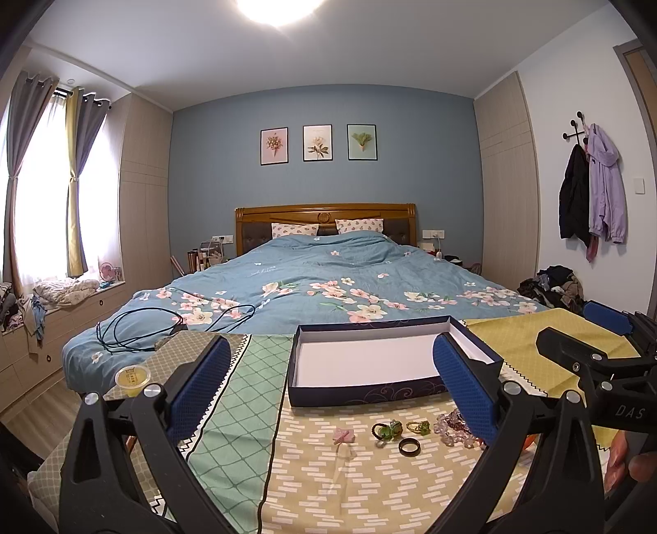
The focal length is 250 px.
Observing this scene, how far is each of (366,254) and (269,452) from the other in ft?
5.705

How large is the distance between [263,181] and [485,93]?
2.671m

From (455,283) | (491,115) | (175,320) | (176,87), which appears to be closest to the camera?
(175,320)

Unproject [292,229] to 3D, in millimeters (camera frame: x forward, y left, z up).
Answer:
(2297, 353, 320)

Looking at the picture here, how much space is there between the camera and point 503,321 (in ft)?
1.479

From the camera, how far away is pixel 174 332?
63.1cm

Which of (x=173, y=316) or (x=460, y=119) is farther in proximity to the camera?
(x=460, y=119)

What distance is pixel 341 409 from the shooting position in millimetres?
270

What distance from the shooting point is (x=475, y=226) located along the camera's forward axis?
2489 millimetres

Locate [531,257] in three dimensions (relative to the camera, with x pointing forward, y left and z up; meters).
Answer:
(1.694, -1.736, 0.060)

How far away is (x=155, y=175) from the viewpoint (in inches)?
85.97

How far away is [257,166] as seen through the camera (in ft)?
7.976

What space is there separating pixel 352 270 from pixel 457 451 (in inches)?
48.35

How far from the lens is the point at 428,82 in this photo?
206.8 centimetres

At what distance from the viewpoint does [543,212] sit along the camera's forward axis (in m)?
1.499

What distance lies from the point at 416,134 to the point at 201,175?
7.893ft

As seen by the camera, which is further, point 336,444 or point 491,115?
point 491,115
